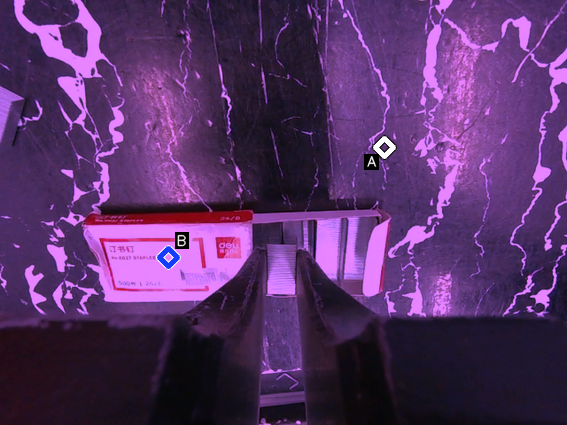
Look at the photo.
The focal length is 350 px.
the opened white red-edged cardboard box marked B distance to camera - 5.7 inches
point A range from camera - 5.4 inches
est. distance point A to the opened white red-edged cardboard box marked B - 3.9 inches
